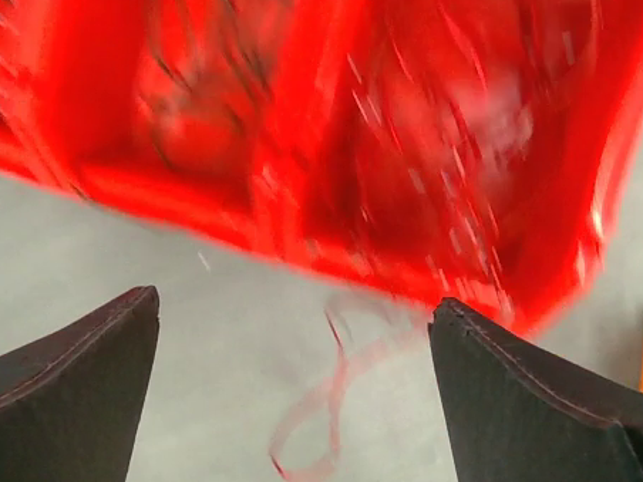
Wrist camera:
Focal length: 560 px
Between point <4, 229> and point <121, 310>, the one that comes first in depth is point <121, 310>.
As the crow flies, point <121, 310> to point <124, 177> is 0.17 metres.
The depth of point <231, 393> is 0.32 metres.
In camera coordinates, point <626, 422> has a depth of 0.07 metres.
